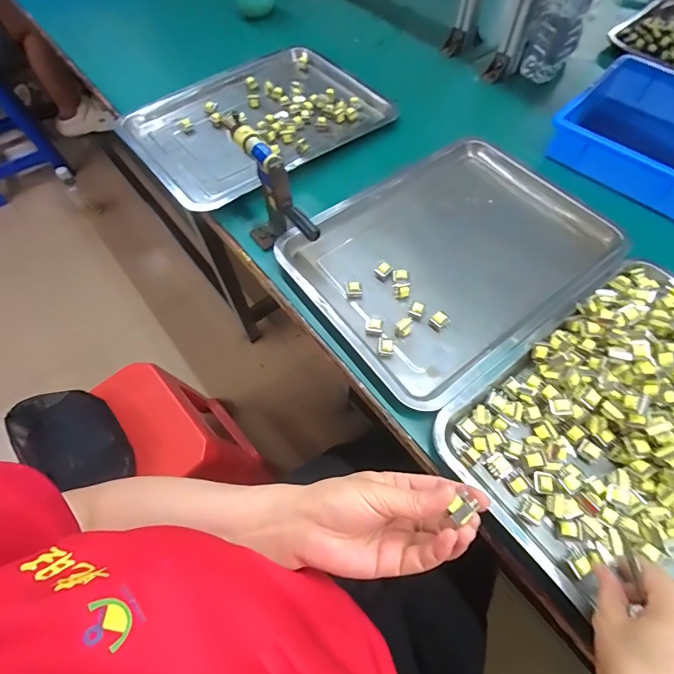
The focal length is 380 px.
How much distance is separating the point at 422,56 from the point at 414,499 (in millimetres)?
758

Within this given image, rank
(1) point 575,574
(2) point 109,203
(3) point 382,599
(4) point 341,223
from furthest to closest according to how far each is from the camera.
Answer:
(2) point 109,203 > (4) point 341,223 > (3) point 382,599 > (1) point 575,574

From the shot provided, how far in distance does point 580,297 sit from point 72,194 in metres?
1.758

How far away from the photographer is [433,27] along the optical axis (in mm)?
941

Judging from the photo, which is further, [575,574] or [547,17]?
[547,17]

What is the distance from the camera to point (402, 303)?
1.566 ft

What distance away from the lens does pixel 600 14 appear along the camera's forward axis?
2.600ft

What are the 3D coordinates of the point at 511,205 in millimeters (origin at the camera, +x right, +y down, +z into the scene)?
(257, -193, 559)

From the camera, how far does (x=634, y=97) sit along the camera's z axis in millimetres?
622

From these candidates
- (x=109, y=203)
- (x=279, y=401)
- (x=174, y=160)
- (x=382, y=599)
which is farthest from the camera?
(x=109, y=203)

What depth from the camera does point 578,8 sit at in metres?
0.590

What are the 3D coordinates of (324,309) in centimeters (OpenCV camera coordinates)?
(-1.4, -3.1, 44.5)

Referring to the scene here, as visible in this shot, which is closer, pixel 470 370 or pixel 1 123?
pixel 470 370

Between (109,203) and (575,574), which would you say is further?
(109,203)

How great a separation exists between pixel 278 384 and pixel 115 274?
1.016m

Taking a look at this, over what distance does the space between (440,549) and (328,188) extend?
0.547 metres

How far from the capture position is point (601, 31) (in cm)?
78.1

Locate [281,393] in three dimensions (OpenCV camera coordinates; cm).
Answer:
(-16.8, 17.1, 116.0)

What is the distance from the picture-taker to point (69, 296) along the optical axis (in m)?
1.680

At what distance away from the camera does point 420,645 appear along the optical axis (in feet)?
1.251

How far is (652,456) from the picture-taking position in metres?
0.353

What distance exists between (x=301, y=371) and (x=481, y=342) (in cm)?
81.4

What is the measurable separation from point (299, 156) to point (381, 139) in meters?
0.143
